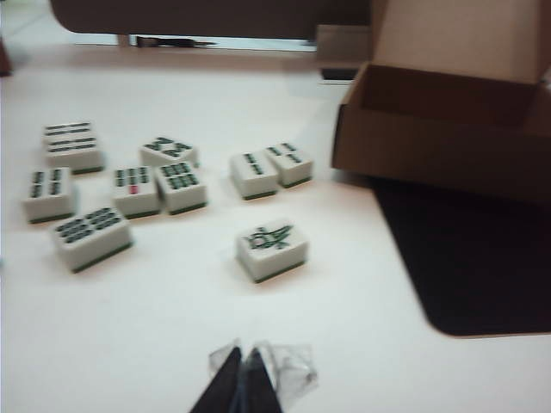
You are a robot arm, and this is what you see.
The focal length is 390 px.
What is the projected distance from the fingertips to the white-faced tile at [273, 248] along the approach direction? In centimeters, please. Just the number.

15.5

